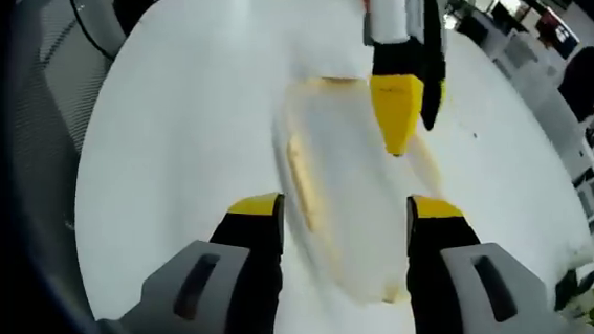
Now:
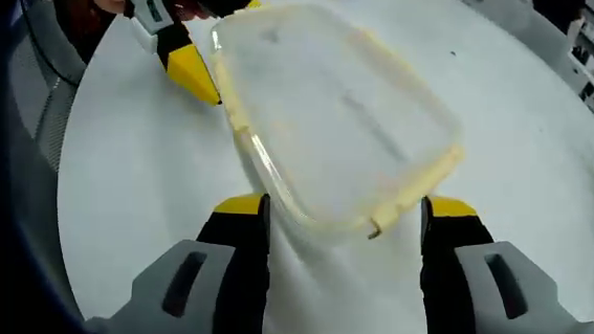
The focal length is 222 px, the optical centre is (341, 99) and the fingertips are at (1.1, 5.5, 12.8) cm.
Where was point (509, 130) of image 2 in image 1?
[496, 220]
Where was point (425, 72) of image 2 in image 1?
[446, 153]
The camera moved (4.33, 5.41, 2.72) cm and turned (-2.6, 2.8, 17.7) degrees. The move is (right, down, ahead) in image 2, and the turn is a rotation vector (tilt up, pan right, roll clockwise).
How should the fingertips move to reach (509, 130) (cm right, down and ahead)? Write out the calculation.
In image 1: (496, 220)
Lens distortion: too large to triangulate
Estimated depth: about 23.0 cm
Right of the camera: about 22.2 cm
Down from the camera: about 4.0 cm
From the fingertips = (right, down, depth) - fingertips = (22.2, 4.0, 23.0) - (1.1, 5.5, 12.8) = (21.1, -1.5, 10.2) cm
Would closing now pinch that exact spot? no
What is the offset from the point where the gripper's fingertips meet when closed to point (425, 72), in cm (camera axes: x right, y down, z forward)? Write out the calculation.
In image 1: (446, 153)
Lens distortion: too large to triangulate
Estimated depth: about 28.1 cm
Right of the camera: about 11.3 cm
Down from the camera: about -3.6 cm
From the fingertips = (right, down, depth) - fingertips = (11.3, -3.6, 28.1) - (1.1, 5.5, 12.8) = (10.2, -9.1, 15.3) cm
Would closing now pinch that exact spot? no
